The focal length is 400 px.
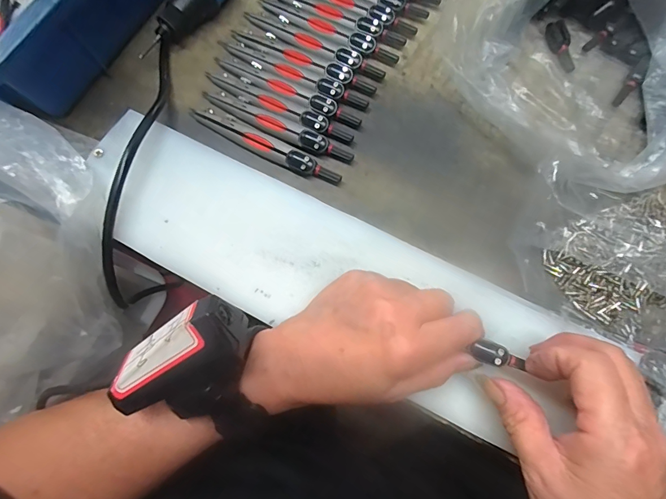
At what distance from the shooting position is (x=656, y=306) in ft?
0.871

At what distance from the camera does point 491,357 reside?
224 mm

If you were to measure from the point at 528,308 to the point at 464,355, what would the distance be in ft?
0.227

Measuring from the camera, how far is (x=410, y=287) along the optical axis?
22.6 cm

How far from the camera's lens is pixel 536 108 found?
0.308 m

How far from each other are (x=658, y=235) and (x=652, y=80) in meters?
0.119

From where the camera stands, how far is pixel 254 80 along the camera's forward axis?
31.6 cm

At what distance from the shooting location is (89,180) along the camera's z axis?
252mm

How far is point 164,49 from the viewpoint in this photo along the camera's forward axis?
325 millimetres

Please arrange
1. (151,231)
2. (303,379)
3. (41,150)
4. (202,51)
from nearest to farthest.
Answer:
(303,379), (41,150), (151,231), (202,51)

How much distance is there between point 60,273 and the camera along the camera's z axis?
0.278m

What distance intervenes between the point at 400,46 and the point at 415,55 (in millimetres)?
15

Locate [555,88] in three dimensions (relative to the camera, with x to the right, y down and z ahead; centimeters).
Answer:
(17.6, -12.7, 31.1)

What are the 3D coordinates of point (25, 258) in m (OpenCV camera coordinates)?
(-0.189, 0.006, 0.246)

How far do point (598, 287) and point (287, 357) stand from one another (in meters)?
0.211

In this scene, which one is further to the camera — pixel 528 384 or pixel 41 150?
pixel 41 150

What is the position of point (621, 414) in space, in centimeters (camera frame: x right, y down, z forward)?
(12.8, 7.3, 17.4)

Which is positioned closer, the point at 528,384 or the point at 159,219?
the point at 528,384

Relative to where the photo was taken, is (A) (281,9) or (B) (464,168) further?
(A) (281,9)

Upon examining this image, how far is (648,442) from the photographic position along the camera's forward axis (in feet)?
0.561

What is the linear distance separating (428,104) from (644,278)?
19.6 cm

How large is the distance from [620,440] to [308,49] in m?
0.323

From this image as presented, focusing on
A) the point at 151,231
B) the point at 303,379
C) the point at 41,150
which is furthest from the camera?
the point at 151,231
